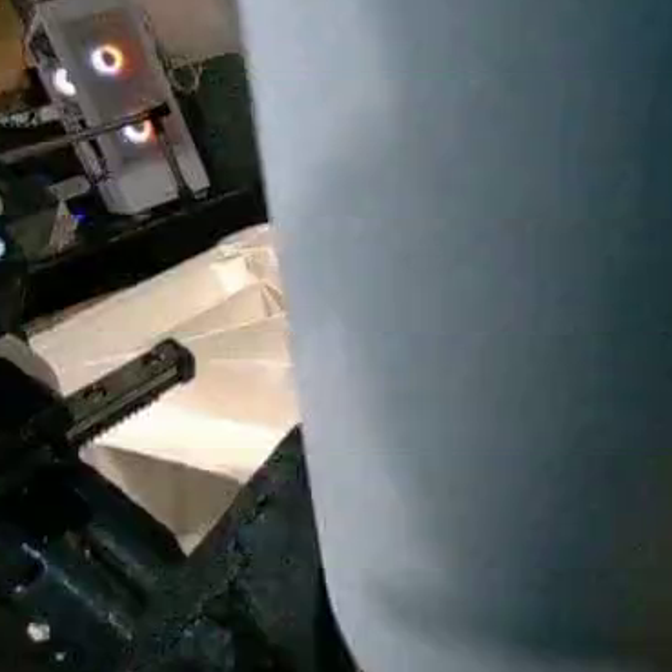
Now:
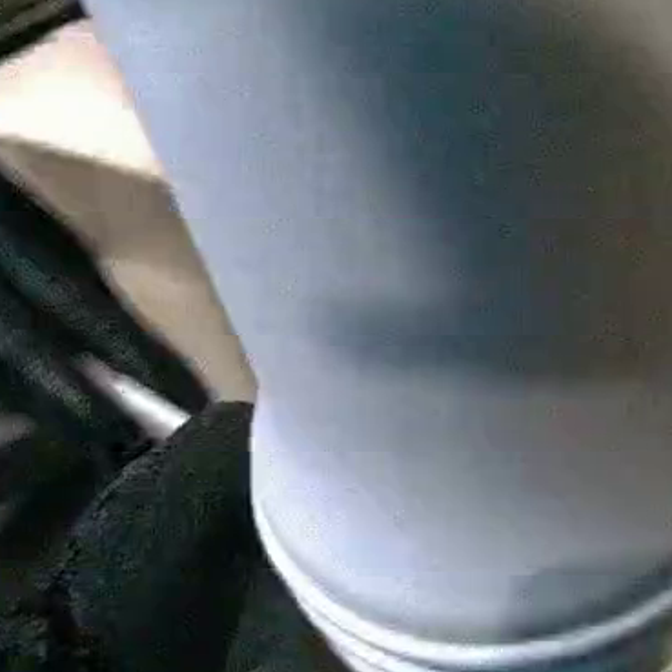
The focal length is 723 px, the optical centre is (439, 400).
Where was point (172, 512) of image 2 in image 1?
on the gripper
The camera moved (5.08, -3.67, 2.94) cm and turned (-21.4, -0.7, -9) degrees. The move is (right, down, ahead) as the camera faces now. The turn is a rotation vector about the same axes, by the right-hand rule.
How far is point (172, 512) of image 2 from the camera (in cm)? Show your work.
Same point in image 1: it moves with the camera, so can't triangulate
Depth ≈ 7.7 cm
